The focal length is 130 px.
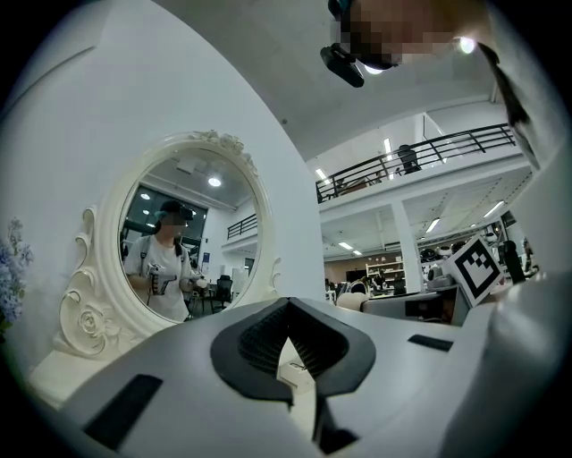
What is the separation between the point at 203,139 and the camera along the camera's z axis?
37.1 centimetres

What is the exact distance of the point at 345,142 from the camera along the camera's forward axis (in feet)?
11.904

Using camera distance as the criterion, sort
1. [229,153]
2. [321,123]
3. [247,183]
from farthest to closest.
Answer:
1. [321,123]
2. [247,183]
3. [229,153]

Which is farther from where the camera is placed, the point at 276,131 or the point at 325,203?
the point at 325,203

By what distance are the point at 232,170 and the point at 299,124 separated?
4.252 meters

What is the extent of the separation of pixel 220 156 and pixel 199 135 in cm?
11.3

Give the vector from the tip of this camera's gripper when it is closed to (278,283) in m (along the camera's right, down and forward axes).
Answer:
(-0.038, 0.159, 0.414)

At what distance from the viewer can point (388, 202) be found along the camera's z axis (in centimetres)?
230.7

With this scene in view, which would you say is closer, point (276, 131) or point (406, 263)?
point (276, 131)

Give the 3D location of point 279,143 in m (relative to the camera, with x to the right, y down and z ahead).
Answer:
(-0.047, -0.628, 0.870)

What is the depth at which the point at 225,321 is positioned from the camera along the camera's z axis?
0.068 m

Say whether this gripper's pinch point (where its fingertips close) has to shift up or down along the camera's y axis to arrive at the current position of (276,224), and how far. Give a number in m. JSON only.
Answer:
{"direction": "up", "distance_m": 0.079}

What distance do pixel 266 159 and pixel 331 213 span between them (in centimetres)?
267.0

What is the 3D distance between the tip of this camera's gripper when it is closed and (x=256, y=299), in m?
0.364

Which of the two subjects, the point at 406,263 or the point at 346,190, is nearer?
the point at 406,263

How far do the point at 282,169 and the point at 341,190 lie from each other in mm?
2925

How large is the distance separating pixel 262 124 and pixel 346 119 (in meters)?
3.925

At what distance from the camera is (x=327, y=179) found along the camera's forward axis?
140.34 inches

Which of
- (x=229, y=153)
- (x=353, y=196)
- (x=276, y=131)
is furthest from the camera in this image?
(x=353, y=196)

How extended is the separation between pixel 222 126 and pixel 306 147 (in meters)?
4.426

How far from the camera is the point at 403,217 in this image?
6.806 feet

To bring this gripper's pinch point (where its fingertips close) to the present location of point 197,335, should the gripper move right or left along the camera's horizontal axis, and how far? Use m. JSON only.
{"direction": "left", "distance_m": 0.052}

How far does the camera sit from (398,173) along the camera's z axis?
8.481ft

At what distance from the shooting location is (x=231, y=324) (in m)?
0.065

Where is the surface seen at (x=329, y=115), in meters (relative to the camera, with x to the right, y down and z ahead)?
(1.248, -3.307, 3.080)

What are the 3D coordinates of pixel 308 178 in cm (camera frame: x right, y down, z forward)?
(21.5, -49.2, 120.9)

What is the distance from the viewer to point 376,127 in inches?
118.12
